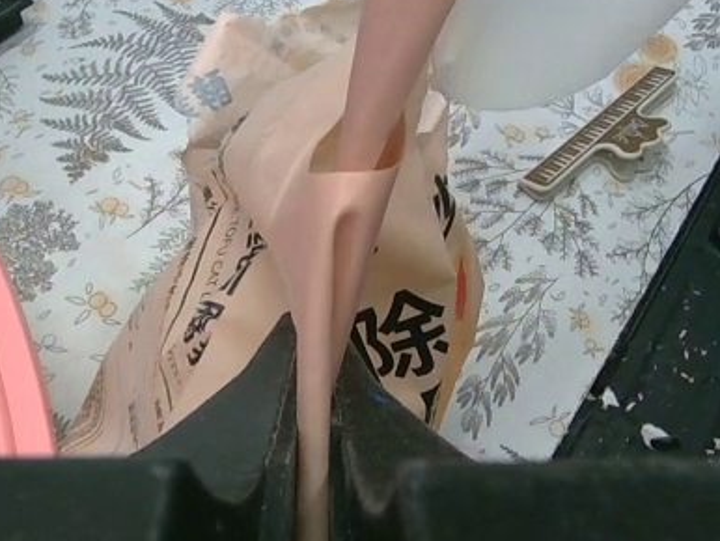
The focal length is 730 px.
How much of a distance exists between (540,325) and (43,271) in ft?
0.873

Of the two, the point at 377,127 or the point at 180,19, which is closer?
the point at 377,127

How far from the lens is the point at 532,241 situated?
1.385 feet

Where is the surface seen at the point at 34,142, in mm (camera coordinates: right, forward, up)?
(-194, 423, 76)

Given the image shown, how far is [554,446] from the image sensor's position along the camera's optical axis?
1.192 ft

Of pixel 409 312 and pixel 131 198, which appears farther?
pixel 131 198

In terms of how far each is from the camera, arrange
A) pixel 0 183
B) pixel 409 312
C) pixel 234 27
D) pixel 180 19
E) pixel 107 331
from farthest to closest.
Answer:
pixel 180 19, pixel 0 183, pixel 107 331, pixel 234 27, pixel 409 312

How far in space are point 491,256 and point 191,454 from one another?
346mm

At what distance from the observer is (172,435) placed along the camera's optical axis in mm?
88

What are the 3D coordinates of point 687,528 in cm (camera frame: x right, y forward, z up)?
(1.4, 3.3, -1.1)

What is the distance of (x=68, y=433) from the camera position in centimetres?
33.5

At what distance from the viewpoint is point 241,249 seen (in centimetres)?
16.5

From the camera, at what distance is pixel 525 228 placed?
16.78 inches

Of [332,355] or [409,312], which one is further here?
[409,312]

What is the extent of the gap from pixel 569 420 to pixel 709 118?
0.242m

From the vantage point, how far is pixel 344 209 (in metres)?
0.092

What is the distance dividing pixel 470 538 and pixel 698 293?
1.396 ft

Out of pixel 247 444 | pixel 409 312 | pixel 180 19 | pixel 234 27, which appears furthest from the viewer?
pixel 180 19

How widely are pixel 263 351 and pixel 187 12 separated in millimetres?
425

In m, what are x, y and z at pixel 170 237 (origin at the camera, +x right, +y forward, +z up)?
(-0.105, 0.400, 0.018)

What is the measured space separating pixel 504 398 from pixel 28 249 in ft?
0.865

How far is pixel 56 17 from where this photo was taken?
1.561ft

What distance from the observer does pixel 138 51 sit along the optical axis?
46.7cm
